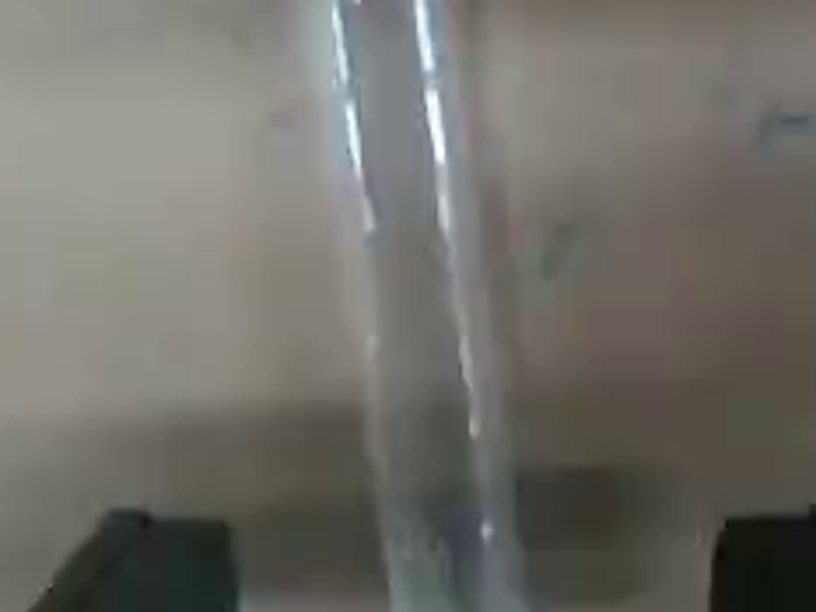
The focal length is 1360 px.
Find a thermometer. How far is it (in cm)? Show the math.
Location: (436, 428)
Endpoints: (372, 467), (508, 452)
Span in pixels = √((508 − 372)² + (467 − 452)²) = 137 px
True span ≈ 1.8 cm
Distance from the camera = focal length × true span / span in pixels = 1360 × 1.8 / 137 = 17.9 cm
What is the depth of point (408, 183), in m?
0.171
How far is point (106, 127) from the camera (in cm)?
16.9
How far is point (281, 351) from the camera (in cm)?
17.6
